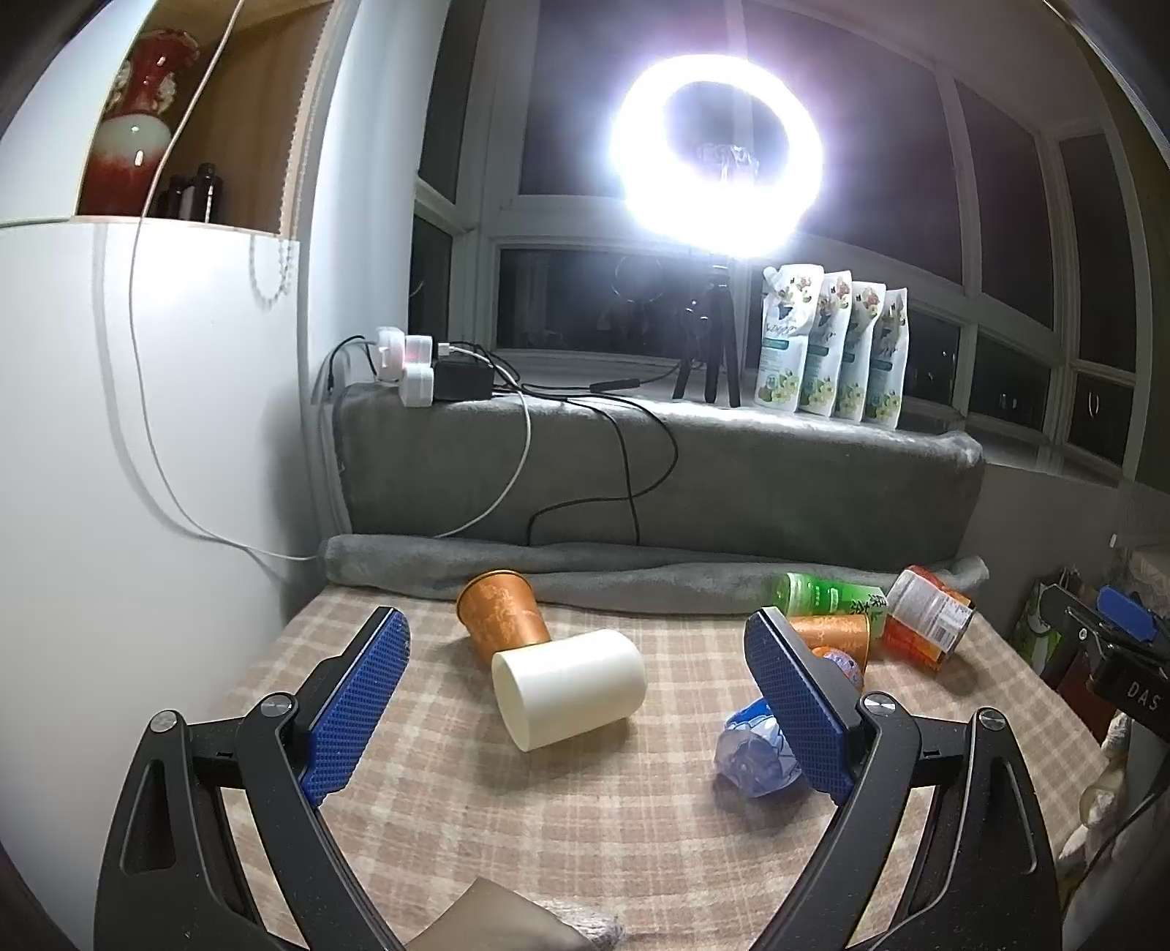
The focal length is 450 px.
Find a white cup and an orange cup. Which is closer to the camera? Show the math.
White cup: at (567, 688), depth ≈ 27.1 cm
Orange cup: at (497, 609), depth ≈ 35.0 cm
Depths: 27.1 < 35.0
Closer to the camera: white cup
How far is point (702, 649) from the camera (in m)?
0.398
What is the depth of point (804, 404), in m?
0.613
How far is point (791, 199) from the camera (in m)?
0.438
